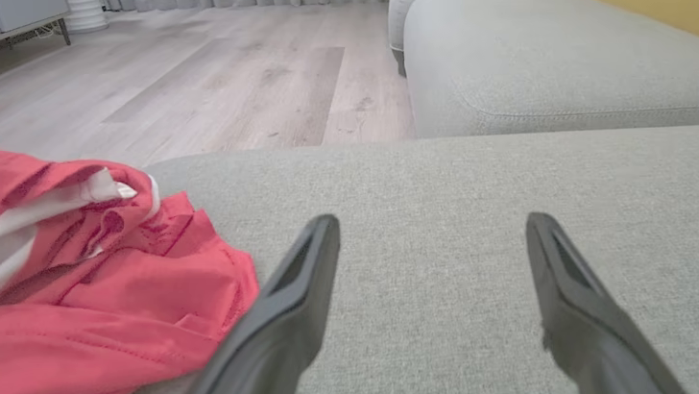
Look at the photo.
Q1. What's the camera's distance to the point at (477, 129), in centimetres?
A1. It's 61.3 cm away.

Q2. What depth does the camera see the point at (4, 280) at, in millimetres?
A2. Its depth is about 218 mm.

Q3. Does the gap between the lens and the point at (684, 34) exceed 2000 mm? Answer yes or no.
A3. no

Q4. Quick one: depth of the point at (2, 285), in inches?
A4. 8.6 in or so.

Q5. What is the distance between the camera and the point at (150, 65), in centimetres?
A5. Estimated at 226.2 cm.

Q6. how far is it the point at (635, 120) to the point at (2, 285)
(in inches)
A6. About 25.3 in apart.

